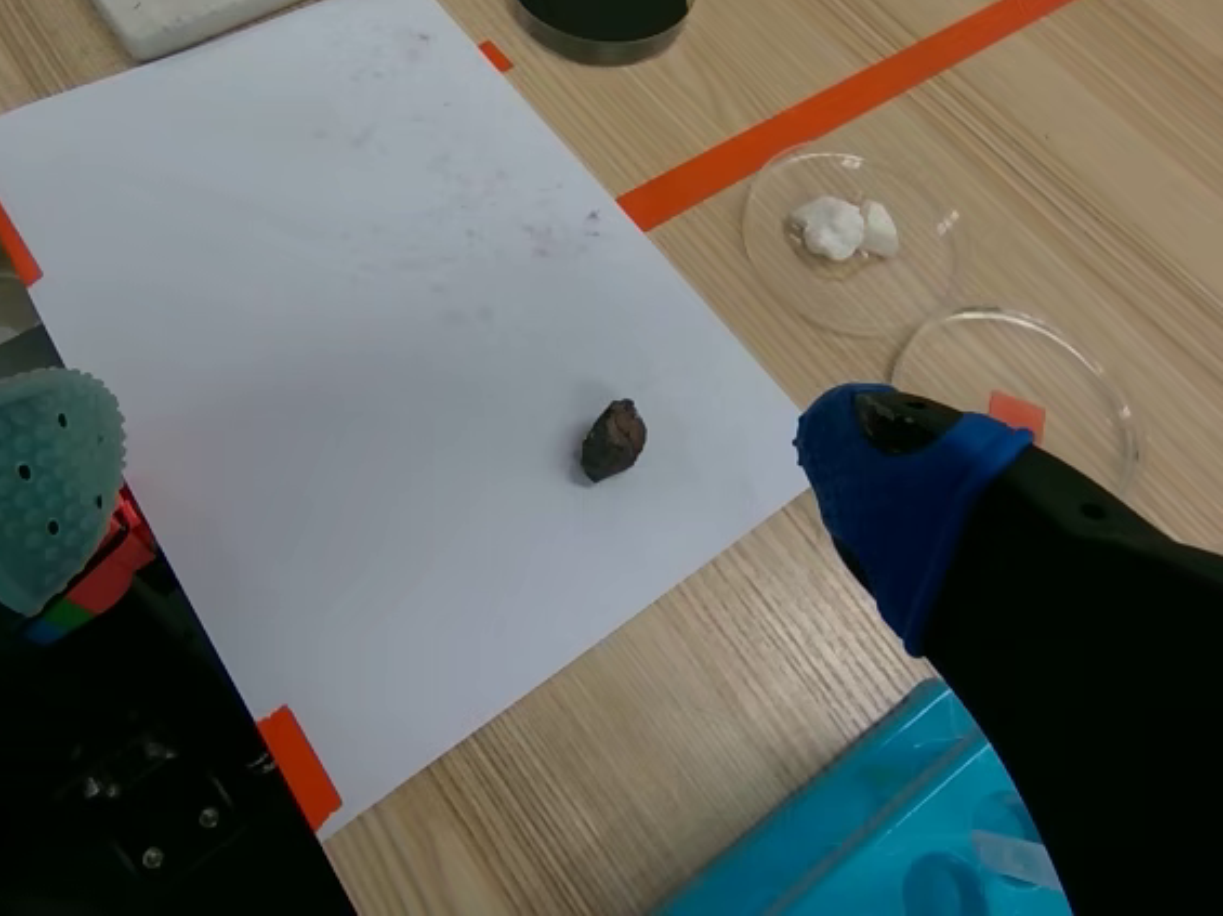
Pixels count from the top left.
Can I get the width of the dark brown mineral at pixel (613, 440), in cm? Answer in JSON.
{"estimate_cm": 1.8}
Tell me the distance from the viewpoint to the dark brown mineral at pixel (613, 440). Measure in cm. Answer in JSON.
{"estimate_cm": 27.8}
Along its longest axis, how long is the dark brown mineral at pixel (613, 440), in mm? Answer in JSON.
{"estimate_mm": 26}
